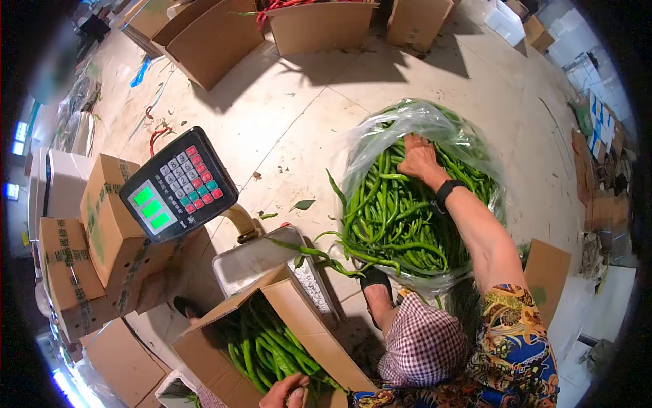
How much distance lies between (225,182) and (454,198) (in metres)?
0.39

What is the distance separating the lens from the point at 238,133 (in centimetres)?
65.3

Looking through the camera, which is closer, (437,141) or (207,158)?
(207,158)

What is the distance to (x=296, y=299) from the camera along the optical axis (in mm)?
283

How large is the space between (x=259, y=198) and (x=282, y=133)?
0.23 metres

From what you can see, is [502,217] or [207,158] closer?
[207,158]

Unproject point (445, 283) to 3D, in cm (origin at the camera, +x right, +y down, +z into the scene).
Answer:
(35.8, 23.0, 52.3)

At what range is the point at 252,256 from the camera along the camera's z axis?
541 mm

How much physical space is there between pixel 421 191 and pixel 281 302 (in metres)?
0.40

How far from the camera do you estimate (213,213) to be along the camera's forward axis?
0.34 m

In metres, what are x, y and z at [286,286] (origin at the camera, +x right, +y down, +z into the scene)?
(-0.059, 0.115, 0.284)

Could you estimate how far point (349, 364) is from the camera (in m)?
0.28

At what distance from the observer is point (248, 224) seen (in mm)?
589

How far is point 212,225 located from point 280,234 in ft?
0.95

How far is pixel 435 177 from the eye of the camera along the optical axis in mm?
361

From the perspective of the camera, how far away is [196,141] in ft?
0.87

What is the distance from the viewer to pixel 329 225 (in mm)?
630

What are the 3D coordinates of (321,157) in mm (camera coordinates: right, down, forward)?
(-18, -158, 649)

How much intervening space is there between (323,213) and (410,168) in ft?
1.02

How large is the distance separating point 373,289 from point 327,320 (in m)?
0.16
